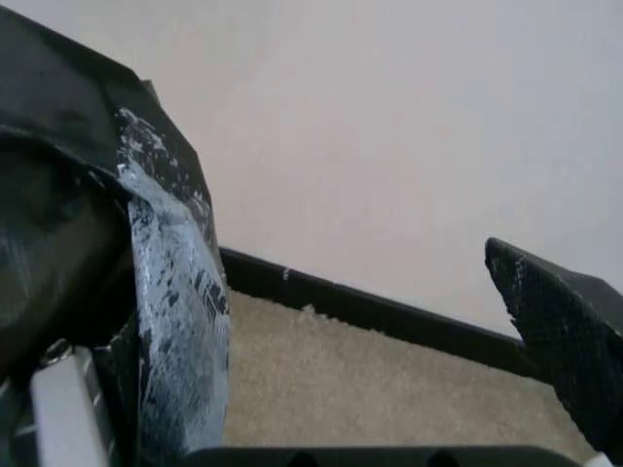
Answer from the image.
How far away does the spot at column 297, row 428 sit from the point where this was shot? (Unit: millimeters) 385 millimeters.
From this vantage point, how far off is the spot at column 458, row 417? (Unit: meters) 0.452 meters.
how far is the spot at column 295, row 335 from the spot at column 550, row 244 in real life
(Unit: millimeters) 386 millimeters.
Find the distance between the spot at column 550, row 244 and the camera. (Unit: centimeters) 45.3 centimeters.
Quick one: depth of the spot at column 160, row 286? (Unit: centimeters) 8.0 centimeters.
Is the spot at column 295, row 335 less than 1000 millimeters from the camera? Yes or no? Yes.
